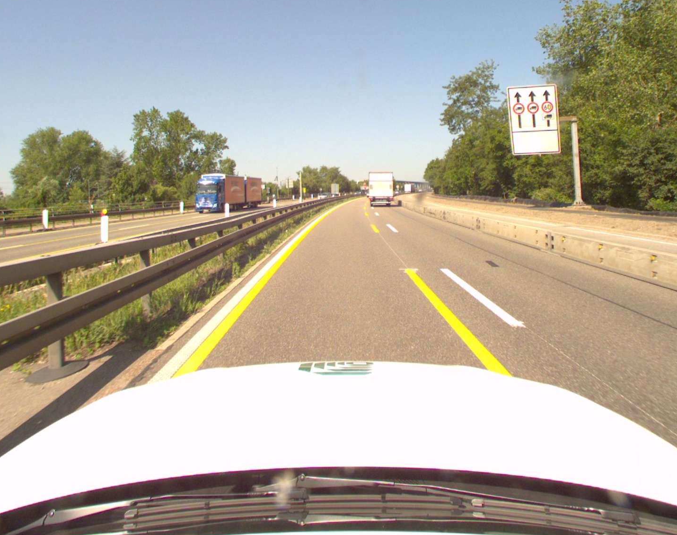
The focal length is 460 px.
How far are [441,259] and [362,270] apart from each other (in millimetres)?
2214

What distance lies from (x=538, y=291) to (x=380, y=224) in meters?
14.9

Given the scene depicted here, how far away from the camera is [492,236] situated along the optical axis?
15322 mm

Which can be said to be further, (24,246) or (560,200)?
(560,200)

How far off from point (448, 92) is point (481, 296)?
50217 millimetres

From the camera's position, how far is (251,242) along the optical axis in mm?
13468

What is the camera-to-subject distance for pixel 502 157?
145 ft

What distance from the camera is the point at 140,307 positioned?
623 cm

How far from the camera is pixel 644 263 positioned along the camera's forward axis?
7.66m

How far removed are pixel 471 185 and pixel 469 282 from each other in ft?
169

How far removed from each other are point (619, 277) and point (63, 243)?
21500 millimetres

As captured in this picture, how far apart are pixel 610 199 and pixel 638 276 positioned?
78.2ft

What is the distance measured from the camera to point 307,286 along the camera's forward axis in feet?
25.4

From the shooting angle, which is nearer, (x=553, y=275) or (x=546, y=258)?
(x=553, y=275)

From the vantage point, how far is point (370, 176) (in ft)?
141

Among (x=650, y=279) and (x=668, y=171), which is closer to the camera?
(x=650, y=279)

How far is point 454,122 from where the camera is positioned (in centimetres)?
5239

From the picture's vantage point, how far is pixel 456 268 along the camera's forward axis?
9190 mm

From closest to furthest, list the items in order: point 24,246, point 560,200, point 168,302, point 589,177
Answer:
point 168,302 < point 24,246 < point 589,177 < point 560,200

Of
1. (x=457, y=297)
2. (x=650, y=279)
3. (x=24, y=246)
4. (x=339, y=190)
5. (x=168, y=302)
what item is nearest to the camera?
(x=168, y=302)

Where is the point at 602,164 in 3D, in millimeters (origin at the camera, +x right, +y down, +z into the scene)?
(15325, -5887, 26331)

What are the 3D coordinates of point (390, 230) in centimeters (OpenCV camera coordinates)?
(208, -150, 1848)

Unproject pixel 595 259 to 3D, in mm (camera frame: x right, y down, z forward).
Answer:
(4992, -176, 9135)
